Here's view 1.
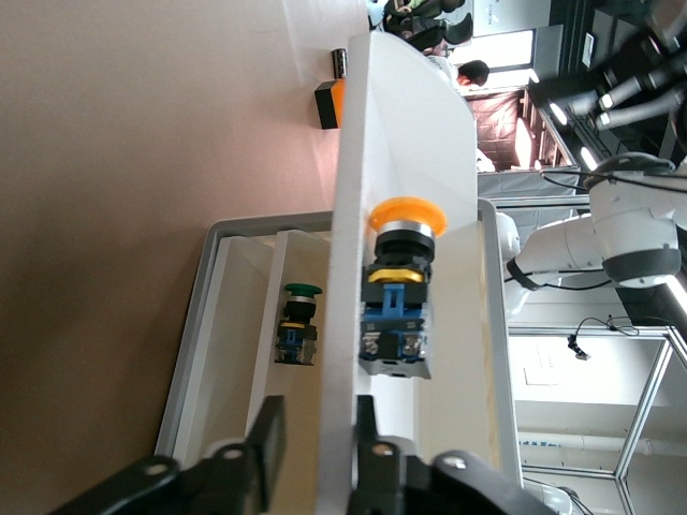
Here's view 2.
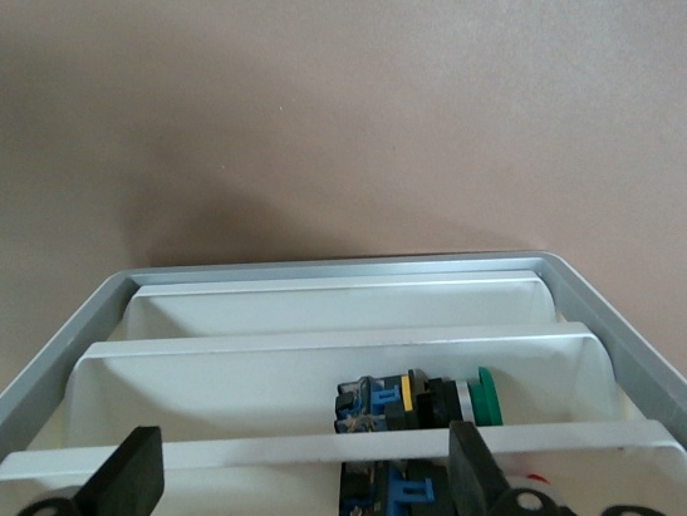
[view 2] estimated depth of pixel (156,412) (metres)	0.25
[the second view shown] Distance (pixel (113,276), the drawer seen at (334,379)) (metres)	0.16
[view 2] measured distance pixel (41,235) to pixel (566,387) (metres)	0.32
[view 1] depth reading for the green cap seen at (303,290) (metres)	0.40
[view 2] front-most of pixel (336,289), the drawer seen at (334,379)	drawer seen at (334,379)
